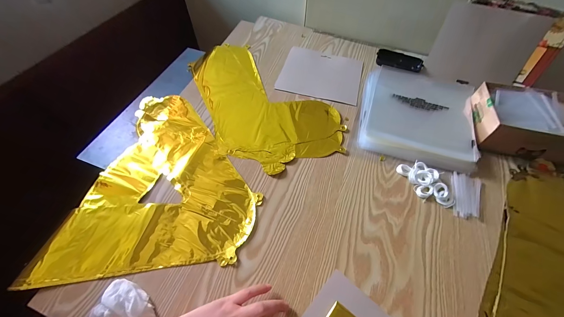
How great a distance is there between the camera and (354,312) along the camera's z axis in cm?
33.6

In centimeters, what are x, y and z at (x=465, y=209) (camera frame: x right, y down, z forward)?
(31.4, 8.8, 41.8)

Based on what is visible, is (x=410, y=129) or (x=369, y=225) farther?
(x=410, y=129)

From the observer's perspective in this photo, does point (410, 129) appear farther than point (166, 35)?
No

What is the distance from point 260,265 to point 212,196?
14.4 centimetres

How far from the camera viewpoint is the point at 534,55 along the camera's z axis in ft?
1.77

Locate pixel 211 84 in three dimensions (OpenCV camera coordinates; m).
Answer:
(-0.172, -0.180, 0.593)

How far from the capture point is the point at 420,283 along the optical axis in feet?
1.18

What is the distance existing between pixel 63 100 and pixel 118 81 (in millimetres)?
266

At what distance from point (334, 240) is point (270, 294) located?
12.7cm

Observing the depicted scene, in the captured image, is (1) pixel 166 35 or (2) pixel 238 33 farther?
(1) pixel 166 35

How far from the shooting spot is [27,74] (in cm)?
66.8

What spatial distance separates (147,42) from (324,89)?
94.8 centimetres

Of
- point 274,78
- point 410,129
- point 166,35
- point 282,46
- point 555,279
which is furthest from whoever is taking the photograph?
point 166,35

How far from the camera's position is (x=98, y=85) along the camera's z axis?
942mm

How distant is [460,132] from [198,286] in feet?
1.80

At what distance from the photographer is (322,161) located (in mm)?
474

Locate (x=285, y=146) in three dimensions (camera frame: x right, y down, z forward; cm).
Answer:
(0.8, -2.3, 49.1)

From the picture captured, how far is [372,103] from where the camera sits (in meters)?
0.53

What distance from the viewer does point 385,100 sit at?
53.8cm

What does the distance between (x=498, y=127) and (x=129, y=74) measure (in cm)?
127.6

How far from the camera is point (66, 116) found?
0.82 meters

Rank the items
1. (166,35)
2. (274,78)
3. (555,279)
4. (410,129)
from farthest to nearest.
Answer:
(166,35) > (274,78) > (410,129) > (555,279)
